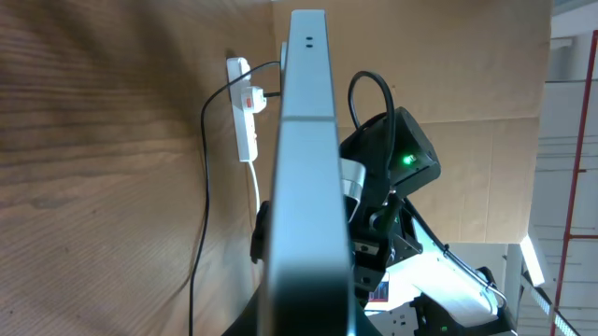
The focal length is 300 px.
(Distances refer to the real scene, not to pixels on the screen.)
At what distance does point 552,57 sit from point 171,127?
12.353 feet

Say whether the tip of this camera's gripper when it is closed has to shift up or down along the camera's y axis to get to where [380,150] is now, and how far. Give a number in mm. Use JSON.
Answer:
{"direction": "up", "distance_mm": 48}

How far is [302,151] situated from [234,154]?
54.4 centimetres

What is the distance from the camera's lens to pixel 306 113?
91mm

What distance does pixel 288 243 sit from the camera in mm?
64

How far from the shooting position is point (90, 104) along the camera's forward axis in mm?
273

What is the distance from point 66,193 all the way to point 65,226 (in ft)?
0.088

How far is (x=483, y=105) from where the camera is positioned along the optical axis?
887mm

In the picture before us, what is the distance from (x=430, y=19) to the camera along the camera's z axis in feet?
2.799

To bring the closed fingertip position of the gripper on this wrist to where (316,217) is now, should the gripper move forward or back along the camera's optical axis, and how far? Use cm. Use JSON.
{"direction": "back", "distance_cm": 2.7}

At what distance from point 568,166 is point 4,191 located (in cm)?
371.9

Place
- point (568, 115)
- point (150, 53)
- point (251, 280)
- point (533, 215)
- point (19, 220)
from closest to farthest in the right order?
1. point (19, 220)
2. point (150, 53)
3. point (251, 280)
4. point (568, 115)
5. point (533, 215)

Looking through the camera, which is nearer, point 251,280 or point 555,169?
point 251,280

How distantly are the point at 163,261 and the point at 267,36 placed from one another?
71.3cm

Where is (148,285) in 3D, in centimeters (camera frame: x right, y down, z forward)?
(-17.4, 13.2, 34.1)

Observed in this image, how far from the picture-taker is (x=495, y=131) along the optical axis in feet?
2.955

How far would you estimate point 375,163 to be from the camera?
254mm

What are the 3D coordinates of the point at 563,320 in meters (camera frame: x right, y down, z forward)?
(2.452, 1.424, 2.811)

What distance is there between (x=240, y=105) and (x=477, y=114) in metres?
0.713

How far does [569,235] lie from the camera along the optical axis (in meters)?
2.863

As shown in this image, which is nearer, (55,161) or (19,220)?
(19,220)

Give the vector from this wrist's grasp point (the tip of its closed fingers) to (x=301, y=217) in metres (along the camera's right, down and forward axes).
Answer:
(0.001, -0.023, -0.027)

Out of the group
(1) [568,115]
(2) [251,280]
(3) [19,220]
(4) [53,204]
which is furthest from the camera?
(1) [568,115]

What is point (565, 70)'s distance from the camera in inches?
110.10

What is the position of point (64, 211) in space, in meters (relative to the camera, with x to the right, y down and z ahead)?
(-0.193, 0.035, 0.244)

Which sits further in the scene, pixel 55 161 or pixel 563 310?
pixel 563 310

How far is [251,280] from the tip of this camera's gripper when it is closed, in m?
0.637
